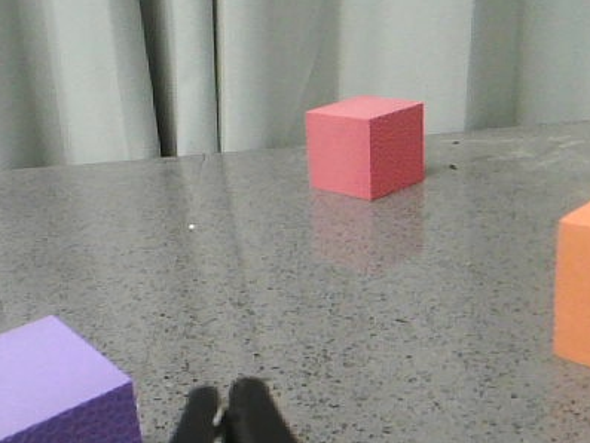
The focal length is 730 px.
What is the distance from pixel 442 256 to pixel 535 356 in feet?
0.377

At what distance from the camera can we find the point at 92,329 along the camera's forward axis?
0.373m

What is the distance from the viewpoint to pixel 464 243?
17.81 inches

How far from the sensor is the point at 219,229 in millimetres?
502

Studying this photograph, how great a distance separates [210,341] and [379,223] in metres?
0.176

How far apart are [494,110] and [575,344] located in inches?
17.50

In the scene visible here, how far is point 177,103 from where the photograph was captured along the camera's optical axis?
688 millimetres

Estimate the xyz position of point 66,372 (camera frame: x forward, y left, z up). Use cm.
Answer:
(21.8, 7.0, -4.6)

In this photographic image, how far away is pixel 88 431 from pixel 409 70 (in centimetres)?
56.4

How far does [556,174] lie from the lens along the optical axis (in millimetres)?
564

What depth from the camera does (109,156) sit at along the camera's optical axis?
70.3 cm

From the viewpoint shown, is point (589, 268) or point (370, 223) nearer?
point (589, 268)

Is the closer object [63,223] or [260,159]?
[63,223]

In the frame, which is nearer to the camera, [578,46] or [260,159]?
[260,159]

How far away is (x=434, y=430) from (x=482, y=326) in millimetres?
87

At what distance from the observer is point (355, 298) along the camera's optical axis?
1.279 ft

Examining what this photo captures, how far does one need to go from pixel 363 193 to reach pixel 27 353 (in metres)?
0.340

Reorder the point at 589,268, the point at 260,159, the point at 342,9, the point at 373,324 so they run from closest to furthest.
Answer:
the point at 589,268, the point at 373,324, the point at 260,159, the point at 342,9

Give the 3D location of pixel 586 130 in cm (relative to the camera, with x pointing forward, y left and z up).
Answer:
(67.6, -25.2, 7.9)

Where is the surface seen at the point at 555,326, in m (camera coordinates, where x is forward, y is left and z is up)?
(0.322, -0.109, -0.044)

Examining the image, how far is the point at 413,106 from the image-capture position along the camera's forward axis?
0.543 metres

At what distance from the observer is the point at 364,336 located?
13.87 inches

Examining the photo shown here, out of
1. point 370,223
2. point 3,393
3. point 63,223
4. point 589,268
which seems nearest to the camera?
point 3,393
